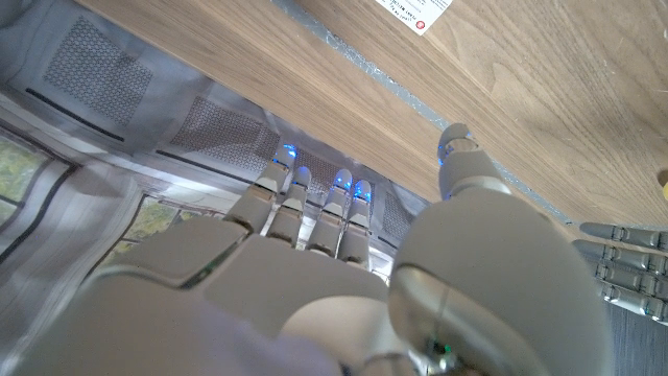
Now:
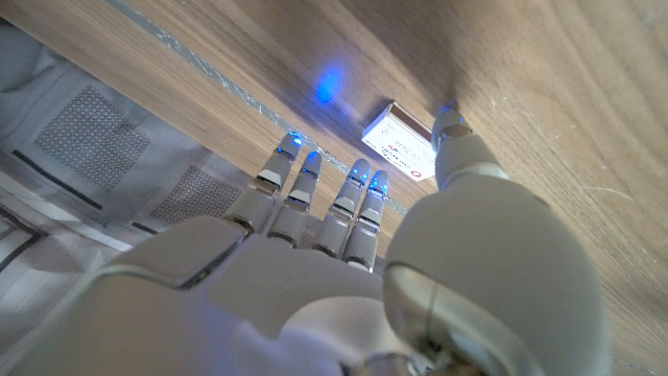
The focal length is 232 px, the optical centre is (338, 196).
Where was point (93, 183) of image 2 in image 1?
[109, 117]
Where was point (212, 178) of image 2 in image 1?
[219, 107]
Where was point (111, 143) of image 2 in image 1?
[115, 78]
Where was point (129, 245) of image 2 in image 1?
[159, 172]
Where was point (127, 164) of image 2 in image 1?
[136, 98]
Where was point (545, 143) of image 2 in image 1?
out of view
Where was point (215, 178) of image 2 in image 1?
[222, 107]
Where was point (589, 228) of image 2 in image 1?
[563, 50]
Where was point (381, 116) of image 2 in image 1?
out of view
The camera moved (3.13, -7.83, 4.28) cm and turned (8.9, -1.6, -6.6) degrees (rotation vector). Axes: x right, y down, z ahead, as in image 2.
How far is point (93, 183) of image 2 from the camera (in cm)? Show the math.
Same point in image 1: (109, 117)
Lens distortion: small, but non-square pixels can throw off triangulation
Estimated depth ≈ 35.5 cm
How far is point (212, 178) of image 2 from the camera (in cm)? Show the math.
Same point in image 1: (219, 107)
Lens distortion: small, but non-square pixels can throw off triangulation
Estimated depth ≈ 42.1 cm
